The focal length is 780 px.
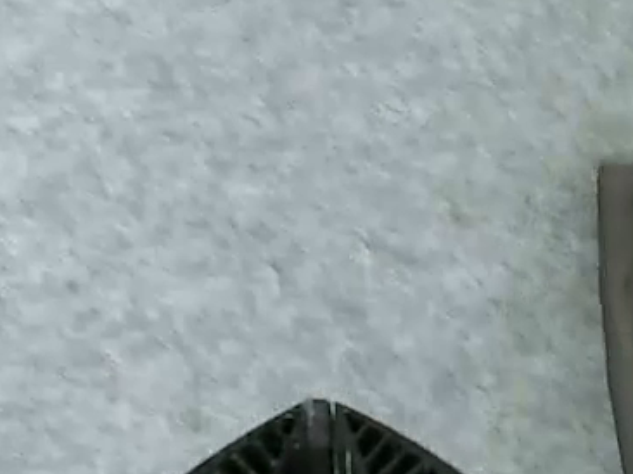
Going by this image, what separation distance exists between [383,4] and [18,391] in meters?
0.212

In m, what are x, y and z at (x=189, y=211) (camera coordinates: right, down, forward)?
(-0.051, -0.010, 0.319)

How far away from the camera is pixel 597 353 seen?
11.88 inches

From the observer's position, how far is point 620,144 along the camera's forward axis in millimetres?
315

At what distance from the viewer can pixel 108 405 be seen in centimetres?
30.8

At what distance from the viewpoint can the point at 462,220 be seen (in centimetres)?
31.3

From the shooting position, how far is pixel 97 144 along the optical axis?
325 mm

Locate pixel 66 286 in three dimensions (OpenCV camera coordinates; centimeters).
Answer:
(-9.8, 2.0, 31.6)

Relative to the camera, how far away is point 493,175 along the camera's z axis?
31.6 centimetres

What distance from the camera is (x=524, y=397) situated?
30.0 cm

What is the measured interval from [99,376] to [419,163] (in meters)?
0.152

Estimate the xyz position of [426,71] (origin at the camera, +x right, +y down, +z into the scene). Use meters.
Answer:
(0.045, -0.067, 0.324)

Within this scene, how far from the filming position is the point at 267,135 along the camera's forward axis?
1.057 ft

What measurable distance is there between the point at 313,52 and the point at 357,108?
1.14 inches

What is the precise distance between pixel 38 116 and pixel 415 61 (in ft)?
0.502

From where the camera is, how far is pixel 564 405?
299 mm

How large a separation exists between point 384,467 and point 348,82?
0.766 ft

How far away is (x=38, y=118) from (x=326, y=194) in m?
0.119
